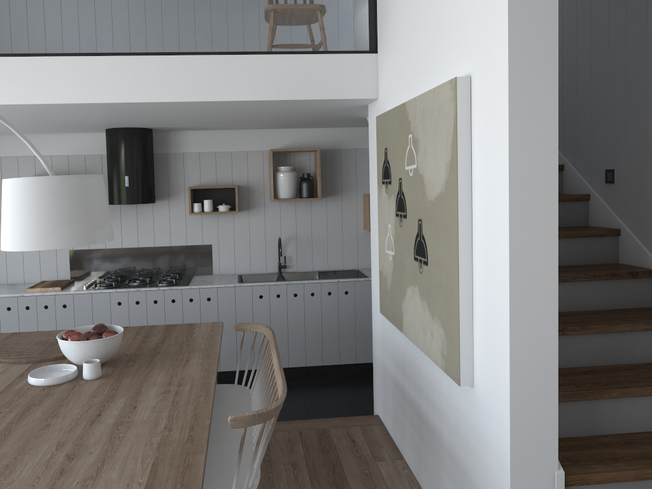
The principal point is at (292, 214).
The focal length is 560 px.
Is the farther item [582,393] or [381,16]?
[381,16]

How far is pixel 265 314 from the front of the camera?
4.98 m

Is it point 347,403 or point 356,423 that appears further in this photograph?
point 347,403

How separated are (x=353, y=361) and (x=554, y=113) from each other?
11.8ft

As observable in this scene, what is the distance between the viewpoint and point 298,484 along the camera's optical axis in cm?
303

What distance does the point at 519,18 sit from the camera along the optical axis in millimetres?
1868

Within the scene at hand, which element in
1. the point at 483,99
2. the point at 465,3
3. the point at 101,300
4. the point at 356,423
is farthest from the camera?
the point at 101,300

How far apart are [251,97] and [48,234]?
67.8 inches

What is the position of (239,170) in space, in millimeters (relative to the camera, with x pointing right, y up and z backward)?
(-523, 427, -5450)

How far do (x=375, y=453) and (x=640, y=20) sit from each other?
2.80 m

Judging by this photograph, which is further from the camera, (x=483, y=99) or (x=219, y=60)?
(x=219, y=60)

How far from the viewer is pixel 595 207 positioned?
10.9ft

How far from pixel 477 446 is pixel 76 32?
319 cm

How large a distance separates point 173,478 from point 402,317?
1648 mm

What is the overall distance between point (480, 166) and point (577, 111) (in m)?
1.82

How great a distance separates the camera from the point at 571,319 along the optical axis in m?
2.67

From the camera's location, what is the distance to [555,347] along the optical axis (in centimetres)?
194

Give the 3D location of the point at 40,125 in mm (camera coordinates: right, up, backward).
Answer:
(-2053, 723, -4558)

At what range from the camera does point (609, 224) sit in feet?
10.6

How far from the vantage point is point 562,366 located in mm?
2559

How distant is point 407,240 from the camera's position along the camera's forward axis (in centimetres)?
288

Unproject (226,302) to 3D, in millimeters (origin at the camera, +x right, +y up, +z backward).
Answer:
(-588, -776, -4940)

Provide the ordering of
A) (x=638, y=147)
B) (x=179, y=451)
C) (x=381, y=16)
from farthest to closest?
(x=381, y=16), (x=638, y=147), (x=179, y=451)
